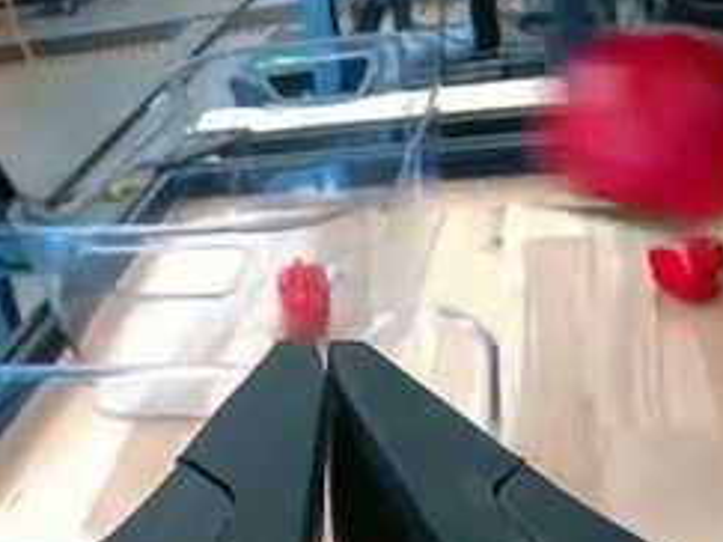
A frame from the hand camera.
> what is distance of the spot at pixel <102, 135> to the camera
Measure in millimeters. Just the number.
3285
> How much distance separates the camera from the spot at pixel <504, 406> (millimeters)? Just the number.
427
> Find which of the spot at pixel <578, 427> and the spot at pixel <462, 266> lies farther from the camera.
spot at pixel <462, 266>
